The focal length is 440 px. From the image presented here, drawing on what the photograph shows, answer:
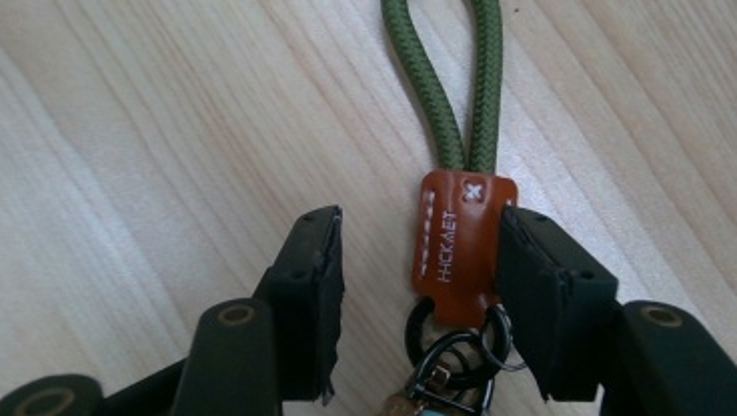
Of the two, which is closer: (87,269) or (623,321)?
(623,321)

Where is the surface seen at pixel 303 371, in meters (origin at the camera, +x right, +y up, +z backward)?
(-0.011, -0.028, -0.074)

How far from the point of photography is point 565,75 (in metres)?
0.119

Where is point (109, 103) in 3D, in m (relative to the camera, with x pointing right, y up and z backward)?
(-0.073, 0.030, -0.126)

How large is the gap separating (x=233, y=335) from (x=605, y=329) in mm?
58

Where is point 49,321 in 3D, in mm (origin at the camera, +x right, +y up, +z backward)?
(-91, -32, -125)

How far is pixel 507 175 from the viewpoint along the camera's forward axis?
0.120m

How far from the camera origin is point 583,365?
0.070m

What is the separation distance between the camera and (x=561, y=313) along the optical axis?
6.8 centimetres

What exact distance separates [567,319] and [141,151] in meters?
0.117

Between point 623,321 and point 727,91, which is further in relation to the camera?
point 727,91

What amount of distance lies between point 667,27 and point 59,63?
17.2 centimetres

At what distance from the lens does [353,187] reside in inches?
4.79

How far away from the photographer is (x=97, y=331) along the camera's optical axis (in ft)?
0.409

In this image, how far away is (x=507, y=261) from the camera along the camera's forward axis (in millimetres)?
86

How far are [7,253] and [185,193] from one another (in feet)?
0.178

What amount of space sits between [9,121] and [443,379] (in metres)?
0.141

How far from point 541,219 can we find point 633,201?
0.050m

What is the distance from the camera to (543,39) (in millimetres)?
120

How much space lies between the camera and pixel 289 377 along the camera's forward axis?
74 millimetres
